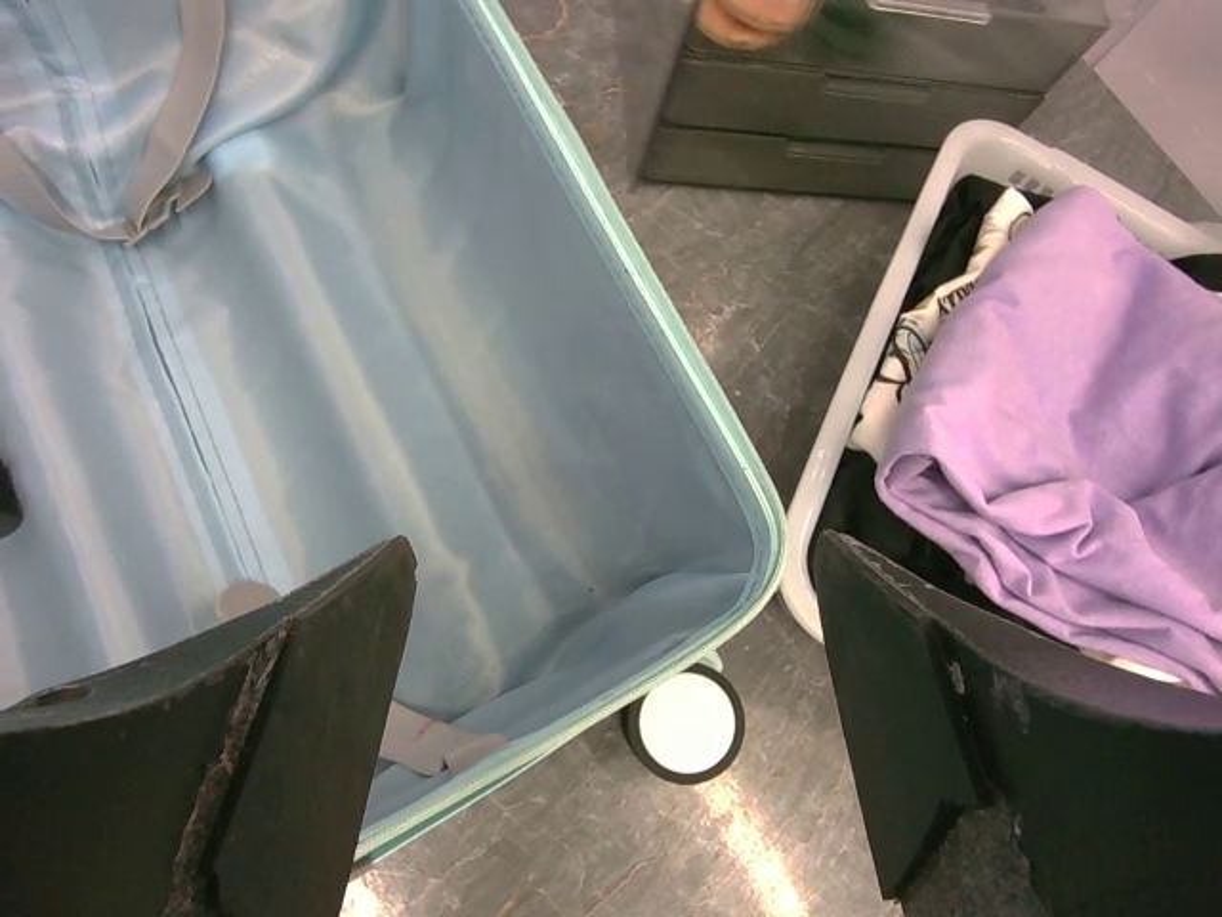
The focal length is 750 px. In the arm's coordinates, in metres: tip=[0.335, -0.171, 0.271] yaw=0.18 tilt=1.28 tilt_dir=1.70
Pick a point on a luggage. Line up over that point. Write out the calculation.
Luggage: at (405, 325)
Where the gripper would land: (529, 680)
Gap right in the picture ~ -0.078 m
Gap up in the picture ~ 0.193 m
Picture right, in the arm's axes = (cos(yaw), sin(yaw)) = (cos(0.18), sin(0.18)) = (0.984, 0.179)
Picture up, in the arm's axes = (-sin(yaw), cos(yaw)) = (-0.179, 0.984)
Move = gap right * picture right + gap up * picture up = -0.078 * (0.984, 0.179) + 0.193 * (-0.179, 0.984) = (-0.111, 0.176) m
Goal = tip + move = (0.335, -0.171) + (-0.111, 0.176) = (0.224, 0.005) m
Length of the move = sqrt((-0.111)**2 + 0.176**2) = 0.208 m
Lined up before the move (within 0.02 m)? 0.208 >= 0.02, so no
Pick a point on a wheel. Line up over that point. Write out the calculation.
Wheel: at (684, 730)
Where the gripper would land: (529, 680)
Gap right in the picture ~ 0.072 m
Gap up in the picture ~ -0.022 m
Picture right, in the arm's axes = (cos(yaw), sin(yaw)) = (cos(0.18), sin(0.18)) = (0.984, 0.179)
Picture up, in the arm's axes = (-sin(yaw), cos(yaw)) = (-0.179, 0.984)
Move = gap right * picture right + gap up * picture up = 0.072 * (0.984, 0.179) + (-0.022) * (-0.179, 0.984) = (0.075, -0.009) m
Goal = tip + move = (0.335, -0.171) + (0.075, -0.009) = (0.410, -0.180) m
Length of the move = sqrt(0.075**2 + (-0.009)**2) = 0.076 m
Lined up before the move (within 0.02 m)? 0.076 >= 0.02, so no
